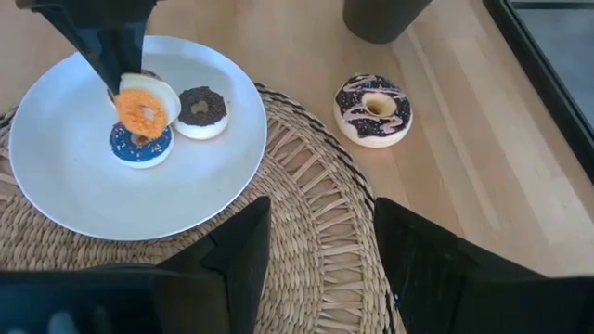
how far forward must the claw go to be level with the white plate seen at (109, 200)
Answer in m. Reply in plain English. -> The remaining forward travel before the fingers are even with the white plate seen at (109, 200) is 0.119m.
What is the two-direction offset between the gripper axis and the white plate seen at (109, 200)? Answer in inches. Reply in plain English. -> To line the gripper up with the white plate seen at (109, 200) in its own frame, it should move 6.3in to the left and 2.1in down.
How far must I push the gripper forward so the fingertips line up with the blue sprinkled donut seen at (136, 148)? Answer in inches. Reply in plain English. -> Measured along the approach axis, the fingertips are short of the blue sprinkled donut seen at (136, 148) by 5.3in.
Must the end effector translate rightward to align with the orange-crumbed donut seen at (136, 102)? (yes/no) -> no
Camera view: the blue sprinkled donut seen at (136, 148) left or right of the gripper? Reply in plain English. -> For alignment with the blue sprinkled donut seen at (136, 148), the direction of travel is left.
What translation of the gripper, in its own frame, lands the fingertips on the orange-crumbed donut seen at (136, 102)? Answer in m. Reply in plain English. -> Using the gripper's own axes, the move from the fingertips to the orange-crumbed donut seen at (136, 102) is 0.125m to the left, 0.024m up and 0.122m forward.
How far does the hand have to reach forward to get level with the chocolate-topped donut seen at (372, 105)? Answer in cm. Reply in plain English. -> Depth-wise, along the approach, the chocolate-topped donut seen at (372, 105) lies in front of the fingers by 21.9cm.
